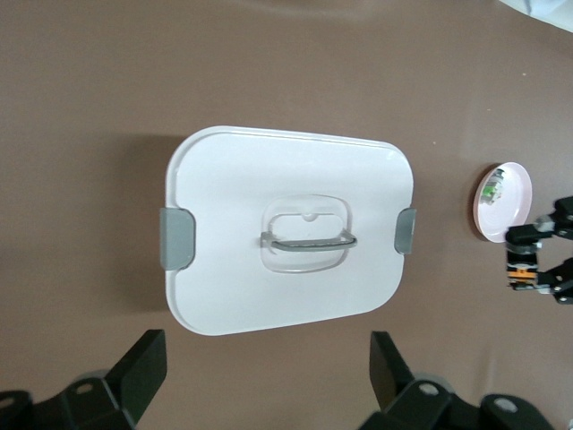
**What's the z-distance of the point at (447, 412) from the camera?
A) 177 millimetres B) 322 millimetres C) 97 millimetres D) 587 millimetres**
C

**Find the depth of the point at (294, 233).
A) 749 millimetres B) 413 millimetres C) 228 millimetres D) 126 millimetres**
B

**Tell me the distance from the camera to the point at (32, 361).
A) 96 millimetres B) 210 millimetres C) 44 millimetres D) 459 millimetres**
D

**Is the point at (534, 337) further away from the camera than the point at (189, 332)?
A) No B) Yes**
B

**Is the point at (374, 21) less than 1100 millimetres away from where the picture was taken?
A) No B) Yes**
B

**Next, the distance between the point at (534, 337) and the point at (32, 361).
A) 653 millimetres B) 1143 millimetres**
B

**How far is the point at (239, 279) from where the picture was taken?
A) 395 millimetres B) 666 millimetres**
A

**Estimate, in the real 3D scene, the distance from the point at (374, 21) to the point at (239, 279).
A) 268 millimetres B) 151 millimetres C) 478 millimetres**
C

